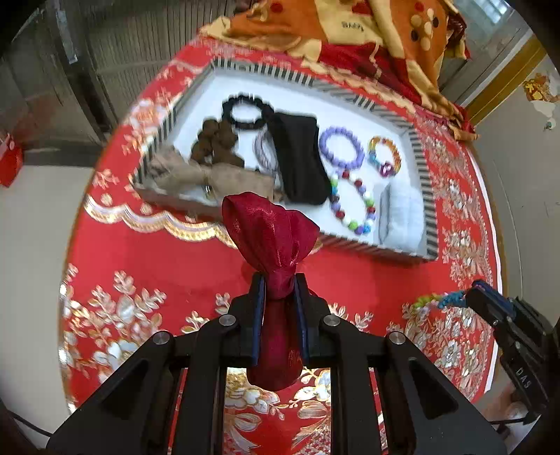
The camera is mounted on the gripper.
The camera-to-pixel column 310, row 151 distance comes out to 199 mm.
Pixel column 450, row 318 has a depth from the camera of 224 mm.
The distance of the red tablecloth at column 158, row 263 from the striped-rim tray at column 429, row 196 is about 323 mm.
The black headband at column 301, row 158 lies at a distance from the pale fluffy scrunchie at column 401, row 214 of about 125 mm.
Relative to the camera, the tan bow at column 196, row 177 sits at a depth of 172 mm.
